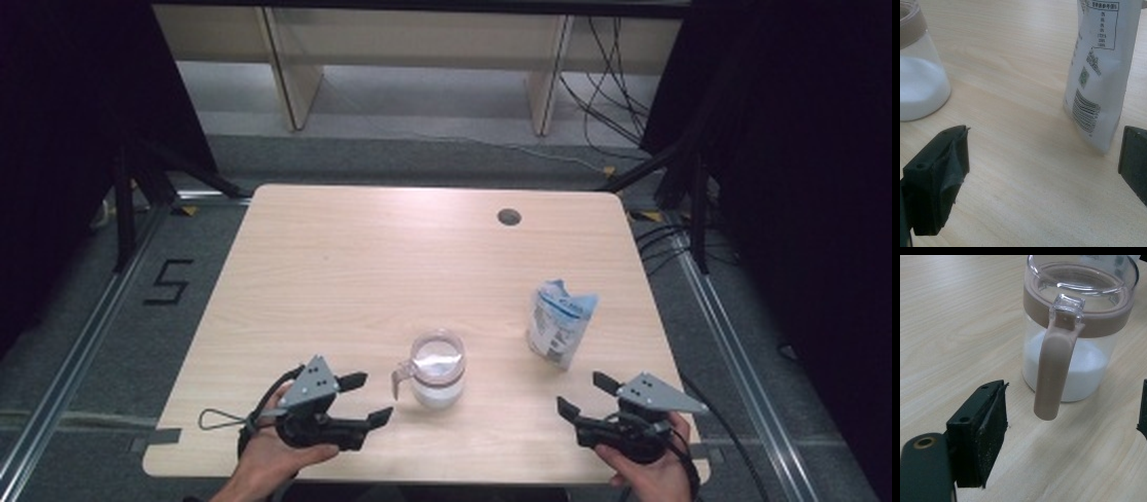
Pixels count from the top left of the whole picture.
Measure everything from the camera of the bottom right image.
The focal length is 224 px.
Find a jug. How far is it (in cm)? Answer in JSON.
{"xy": [1075, 332], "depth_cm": 12.8}
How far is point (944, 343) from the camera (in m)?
0.236
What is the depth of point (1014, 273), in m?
0.365
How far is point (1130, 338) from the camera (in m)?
0.283
